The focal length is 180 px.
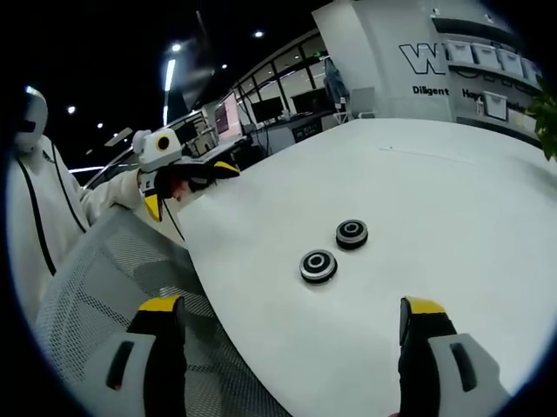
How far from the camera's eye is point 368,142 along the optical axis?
57.1cm

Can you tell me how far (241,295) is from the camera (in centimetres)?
21.8

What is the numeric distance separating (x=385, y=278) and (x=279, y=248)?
0.156 meters

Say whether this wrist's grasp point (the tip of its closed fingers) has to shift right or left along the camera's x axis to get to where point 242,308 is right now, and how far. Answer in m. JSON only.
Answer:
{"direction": "left", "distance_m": 0.059}

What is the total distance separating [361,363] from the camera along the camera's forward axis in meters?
0.109

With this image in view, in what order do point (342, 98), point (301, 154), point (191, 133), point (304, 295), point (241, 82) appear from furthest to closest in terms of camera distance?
point (241, 82) → point (191, 133) → point (342, 98) → point (301, 154) → point (304, 295)

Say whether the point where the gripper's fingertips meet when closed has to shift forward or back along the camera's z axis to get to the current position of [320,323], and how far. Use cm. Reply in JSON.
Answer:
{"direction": "forward", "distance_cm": 3.2}

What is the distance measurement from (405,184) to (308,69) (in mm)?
3844

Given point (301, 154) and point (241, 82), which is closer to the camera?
point (301, 154)

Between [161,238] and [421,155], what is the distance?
666 mm

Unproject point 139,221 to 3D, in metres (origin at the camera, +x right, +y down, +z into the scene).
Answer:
(-0.306, 0.018, 0.292)

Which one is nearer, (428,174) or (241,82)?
(428,174)

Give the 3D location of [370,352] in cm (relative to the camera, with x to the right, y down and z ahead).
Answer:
(7.3, 12.2, 11.5)

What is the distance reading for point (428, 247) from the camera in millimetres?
179

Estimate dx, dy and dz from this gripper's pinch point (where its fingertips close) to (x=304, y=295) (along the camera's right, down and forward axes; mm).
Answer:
(15, 31, 67)

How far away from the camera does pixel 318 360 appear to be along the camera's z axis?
125 millimetres

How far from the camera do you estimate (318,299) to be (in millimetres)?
182

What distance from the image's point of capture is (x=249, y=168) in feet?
2.347

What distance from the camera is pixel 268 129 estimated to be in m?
2.292

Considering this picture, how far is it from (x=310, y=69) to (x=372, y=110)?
2002 mm

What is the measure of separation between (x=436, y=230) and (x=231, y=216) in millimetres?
400

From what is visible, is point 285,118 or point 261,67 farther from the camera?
point 261,67

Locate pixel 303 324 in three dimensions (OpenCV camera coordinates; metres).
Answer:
(0.016, 0.113, 0.163)

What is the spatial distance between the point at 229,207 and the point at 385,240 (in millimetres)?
380

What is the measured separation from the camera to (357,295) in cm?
17.0

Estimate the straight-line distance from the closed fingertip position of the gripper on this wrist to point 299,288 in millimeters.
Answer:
82

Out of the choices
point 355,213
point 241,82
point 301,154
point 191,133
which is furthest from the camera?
point 241,82
